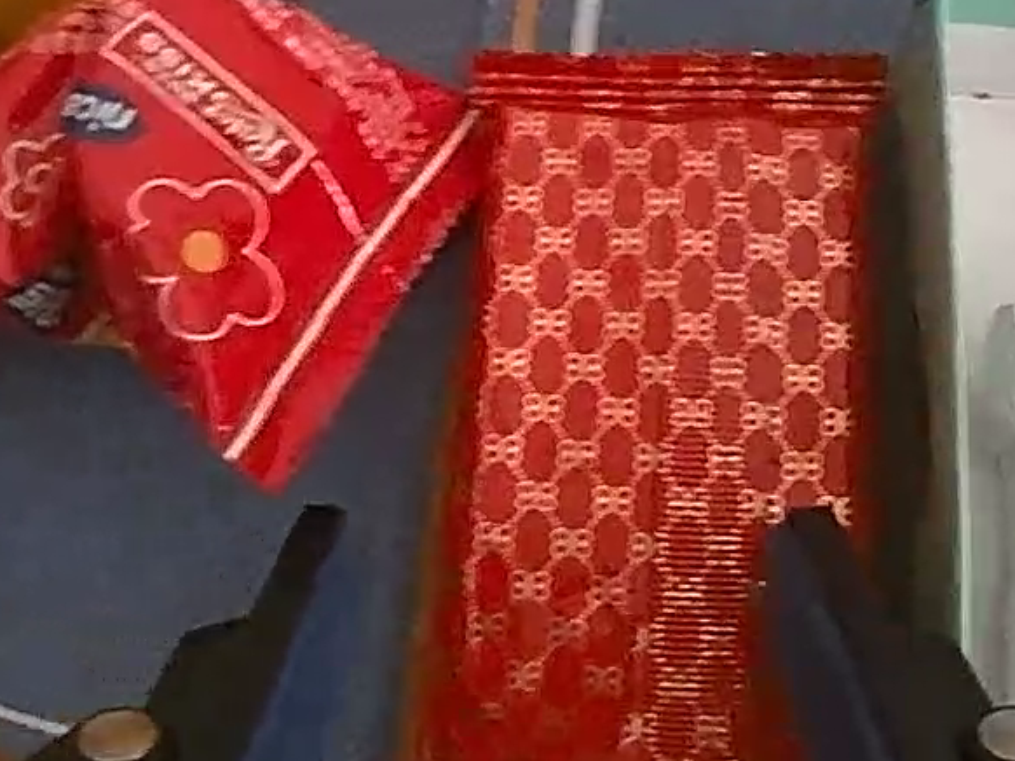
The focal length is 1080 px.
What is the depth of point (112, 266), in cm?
11.2
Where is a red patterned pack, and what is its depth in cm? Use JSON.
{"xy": [674, 220], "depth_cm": 14.4}
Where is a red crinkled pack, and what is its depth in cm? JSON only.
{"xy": [178, 157], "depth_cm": 11.7}
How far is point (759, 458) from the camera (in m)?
0.132
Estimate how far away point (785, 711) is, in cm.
12.1
